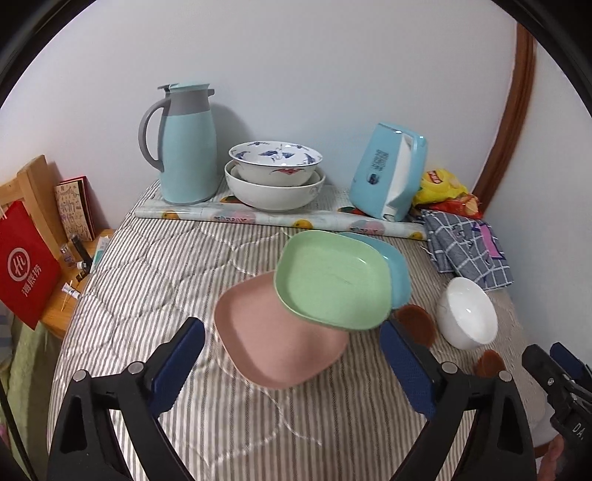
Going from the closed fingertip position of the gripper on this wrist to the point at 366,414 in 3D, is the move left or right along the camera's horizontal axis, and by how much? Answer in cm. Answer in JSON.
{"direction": "right", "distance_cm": 8.6}

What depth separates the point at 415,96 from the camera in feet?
1.284

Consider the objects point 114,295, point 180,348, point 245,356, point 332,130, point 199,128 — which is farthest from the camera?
point 332,130

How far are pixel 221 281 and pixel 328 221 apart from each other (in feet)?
0.711

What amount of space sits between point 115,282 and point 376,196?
0.503 meters

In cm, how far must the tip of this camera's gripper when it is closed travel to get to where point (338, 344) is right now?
14.5

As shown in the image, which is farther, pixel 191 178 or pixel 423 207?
pixel 423 207

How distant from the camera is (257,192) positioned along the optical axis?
1.179ft

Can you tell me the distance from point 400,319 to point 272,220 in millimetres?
264

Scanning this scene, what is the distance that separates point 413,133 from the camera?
0.322m

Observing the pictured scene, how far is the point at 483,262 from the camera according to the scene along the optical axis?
38.6 centimetres

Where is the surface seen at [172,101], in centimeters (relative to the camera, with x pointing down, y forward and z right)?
(-27.1, 28.5, -20.9)

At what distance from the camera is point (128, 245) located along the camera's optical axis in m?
0.328

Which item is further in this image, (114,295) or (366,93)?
(366,93)

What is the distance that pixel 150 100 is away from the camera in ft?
1.180

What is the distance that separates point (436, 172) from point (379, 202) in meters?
0.242

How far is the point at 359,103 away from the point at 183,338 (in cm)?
54.9

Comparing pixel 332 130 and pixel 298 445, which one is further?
pixel 332 130

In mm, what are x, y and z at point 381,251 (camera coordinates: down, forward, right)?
(-11, 379, 156)

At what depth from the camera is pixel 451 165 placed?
1.713 ft

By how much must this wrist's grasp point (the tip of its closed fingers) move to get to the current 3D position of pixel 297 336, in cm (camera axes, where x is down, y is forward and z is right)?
(6.1, 13.4, 0.6)

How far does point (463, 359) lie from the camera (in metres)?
0.259

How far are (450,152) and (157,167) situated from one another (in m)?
0.742

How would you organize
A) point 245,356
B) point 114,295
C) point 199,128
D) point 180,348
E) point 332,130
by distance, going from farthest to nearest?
point 332,130 → point 199,128 → point 114,295 → point 245,356 → point 180,348

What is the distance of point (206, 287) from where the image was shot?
0.302m

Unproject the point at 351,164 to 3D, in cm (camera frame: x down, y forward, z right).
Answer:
(-23.6, 53.0, 14.9)

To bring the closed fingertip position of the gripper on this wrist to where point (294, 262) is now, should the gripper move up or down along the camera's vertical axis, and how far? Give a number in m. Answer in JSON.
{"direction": "up", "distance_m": 0.028}
